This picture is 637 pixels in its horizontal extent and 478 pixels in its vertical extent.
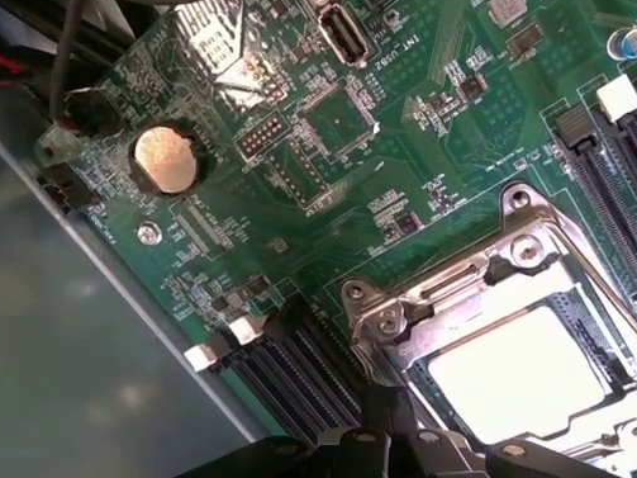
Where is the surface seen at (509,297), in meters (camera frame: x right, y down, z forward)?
(0.054, 0.016, 0.138)

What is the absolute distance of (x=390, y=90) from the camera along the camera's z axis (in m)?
0.133

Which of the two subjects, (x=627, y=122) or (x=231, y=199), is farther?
(x=231, y=199)

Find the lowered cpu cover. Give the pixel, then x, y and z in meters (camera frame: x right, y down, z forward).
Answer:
(438, 299), at (0.035, 0.018, 0.145)

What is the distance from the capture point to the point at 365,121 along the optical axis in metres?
0.137

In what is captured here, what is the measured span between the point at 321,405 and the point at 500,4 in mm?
133

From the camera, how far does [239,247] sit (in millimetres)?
161

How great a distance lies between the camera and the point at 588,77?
12.1 centimetres

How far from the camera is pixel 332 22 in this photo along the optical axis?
11.9 centimetres

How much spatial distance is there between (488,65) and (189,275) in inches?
4.39

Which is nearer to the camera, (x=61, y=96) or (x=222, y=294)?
(x=61, y=96)

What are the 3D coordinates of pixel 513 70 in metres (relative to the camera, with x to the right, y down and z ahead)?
(0.049, -0.042, 0.124)

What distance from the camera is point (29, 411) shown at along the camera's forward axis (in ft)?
0.639

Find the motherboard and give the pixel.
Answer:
(318, 116)

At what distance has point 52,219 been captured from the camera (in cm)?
16.2

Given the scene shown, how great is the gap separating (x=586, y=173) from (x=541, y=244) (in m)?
0.022

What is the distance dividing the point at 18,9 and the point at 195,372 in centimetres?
12.5

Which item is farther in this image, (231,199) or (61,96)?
(231,199)

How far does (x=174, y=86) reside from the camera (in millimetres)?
147
